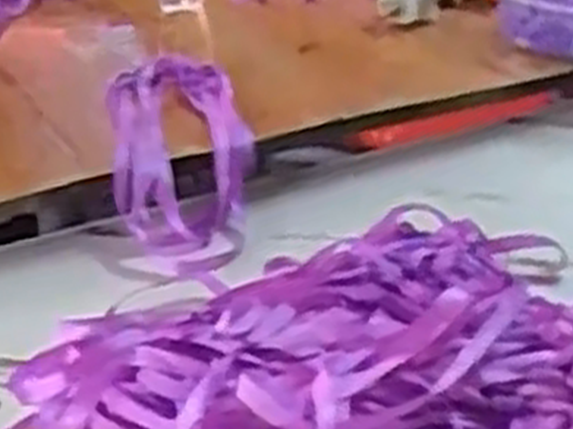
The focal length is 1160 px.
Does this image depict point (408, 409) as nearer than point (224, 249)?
Yes

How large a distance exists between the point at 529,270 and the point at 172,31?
2.096 feet

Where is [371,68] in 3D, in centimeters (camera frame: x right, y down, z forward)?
(8.2, -14.3, 113.5)

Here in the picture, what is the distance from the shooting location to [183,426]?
54.5 cm

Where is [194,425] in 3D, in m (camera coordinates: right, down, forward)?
(-0.044, 0.099, 0.548)

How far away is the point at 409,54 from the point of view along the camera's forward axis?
1.152m

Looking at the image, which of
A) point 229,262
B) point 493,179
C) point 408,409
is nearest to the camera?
point 408,409

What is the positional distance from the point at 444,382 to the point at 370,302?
0.344 feet

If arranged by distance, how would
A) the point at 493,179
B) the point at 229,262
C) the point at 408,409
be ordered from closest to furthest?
the point at 408,409 → the point at 229,262 → the point at 493,179

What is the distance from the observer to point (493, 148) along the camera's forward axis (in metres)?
0.915

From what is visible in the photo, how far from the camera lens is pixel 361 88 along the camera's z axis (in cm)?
113.1

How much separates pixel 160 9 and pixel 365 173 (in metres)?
0.442

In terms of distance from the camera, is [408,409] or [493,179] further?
[493,179]

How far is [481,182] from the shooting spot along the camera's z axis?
878 millimetres

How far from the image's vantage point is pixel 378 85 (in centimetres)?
114.2

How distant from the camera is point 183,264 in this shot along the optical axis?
0.788 metres

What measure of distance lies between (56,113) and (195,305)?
0.870ft

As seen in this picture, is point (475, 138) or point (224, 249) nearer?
point (224, 249)

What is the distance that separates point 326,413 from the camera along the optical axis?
0.553m

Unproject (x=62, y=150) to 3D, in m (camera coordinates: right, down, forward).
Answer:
(-0.172, -0.049, 0.883)

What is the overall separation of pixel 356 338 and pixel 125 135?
0.312 m

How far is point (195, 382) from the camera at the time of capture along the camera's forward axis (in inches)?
22.69

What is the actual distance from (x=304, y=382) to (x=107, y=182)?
308 millimetres
